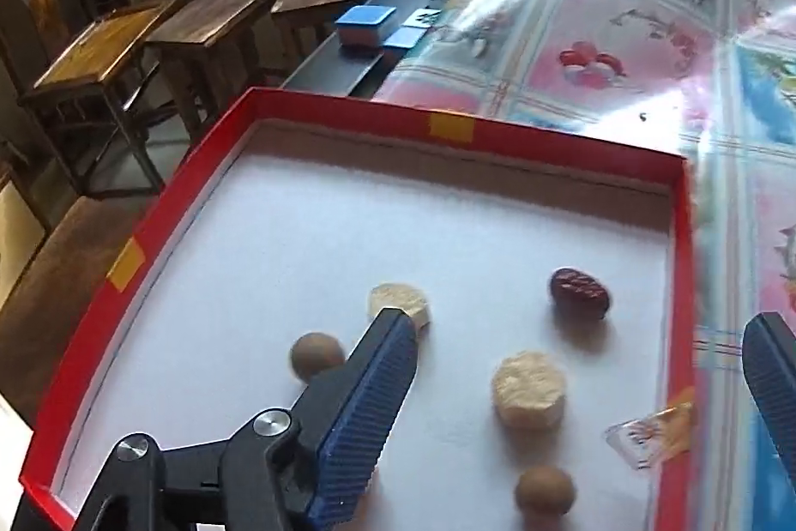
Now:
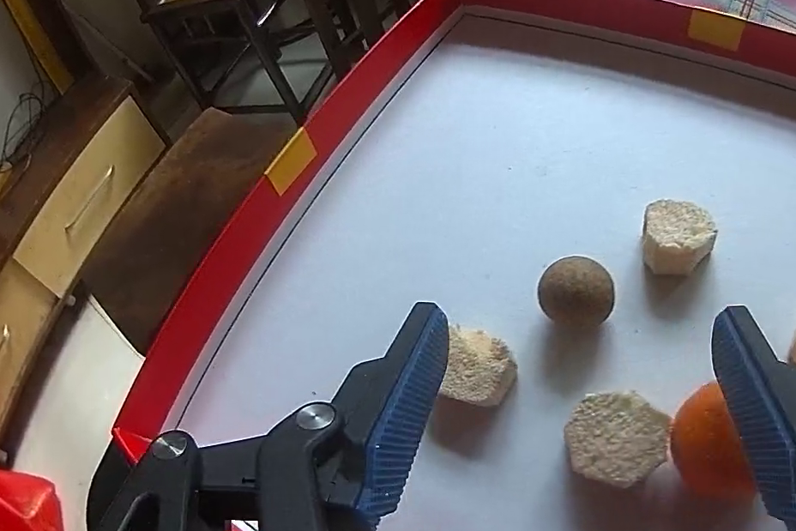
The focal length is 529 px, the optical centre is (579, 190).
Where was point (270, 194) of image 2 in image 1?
[112, 292]
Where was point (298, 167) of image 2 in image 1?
[133, 269]
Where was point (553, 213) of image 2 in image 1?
[313, 297]
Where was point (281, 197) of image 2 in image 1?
[121, 294]
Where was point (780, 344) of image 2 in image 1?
[487, 393]
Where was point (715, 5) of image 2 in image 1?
[464, 100]
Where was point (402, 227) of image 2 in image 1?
[208, 314]
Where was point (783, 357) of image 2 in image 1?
[489, 404]
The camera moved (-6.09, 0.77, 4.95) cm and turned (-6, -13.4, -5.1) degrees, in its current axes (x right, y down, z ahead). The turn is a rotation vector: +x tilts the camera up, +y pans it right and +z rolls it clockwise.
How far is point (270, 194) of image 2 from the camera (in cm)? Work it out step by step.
Match in image 1: (112, 292)
Lens distortion: too large to triangulate
Estimated depth: about 17.5 cm
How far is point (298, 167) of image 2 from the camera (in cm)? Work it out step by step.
Match in image 1: (133, 269)
Lens distortion: too large to triangulate
Estimated depth: about 18.6 cm
